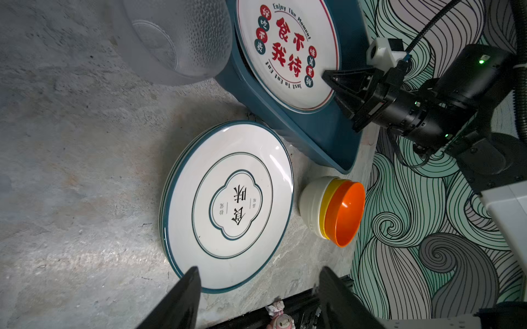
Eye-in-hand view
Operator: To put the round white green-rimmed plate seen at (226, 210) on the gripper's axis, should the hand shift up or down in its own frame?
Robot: Down
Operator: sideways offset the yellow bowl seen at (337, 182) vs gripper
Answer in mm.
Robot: 144 mm right
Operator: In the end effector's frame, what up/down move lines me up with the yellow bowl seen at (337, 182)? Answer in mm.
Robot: 80 mm down
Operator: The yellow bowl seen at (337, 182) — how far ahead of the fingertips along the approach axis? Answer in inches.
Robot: About 8.8 in
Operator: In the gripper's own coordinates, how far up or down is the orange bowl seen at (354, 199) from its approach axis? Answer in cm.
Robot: 12.0 cm down
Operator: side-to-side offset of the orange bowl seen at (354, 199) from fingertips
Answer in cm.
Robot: 18.6 cm right
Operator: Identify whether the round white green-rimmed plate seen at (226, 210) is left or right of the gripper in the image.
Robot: Left
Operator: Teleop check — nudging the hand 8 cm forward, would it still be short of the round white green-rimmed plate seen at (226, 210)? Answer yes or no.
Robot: Yes
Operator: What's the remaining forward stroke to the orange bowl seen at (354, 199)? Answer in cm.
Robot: About 23.0 cm
